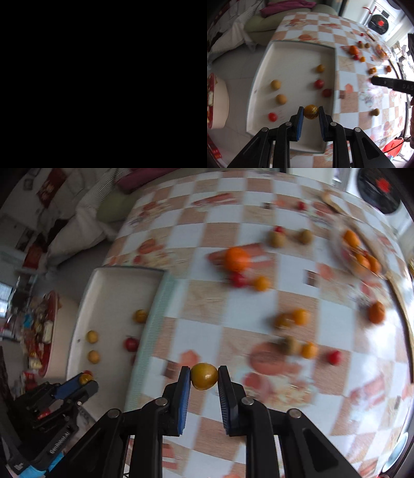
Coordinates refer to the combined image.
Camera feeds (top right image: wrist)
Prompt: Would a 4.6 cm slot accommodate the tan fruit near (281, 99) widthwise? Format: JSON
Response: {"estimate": true}

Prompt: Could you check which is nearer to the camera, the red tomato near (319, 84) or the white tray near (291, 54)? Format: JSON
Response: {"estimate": "red tomato"}

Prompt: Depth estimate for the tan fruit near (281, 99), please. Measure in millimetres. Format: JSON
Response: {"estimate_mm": 171}

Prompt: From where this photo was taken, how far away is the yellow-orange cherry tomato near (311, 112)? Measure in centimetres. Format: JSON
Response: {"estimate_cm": 10.9}

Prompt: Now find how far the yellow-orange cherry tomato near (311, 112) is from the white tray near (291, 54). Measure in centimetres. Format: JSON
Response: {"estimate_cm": 20.0}

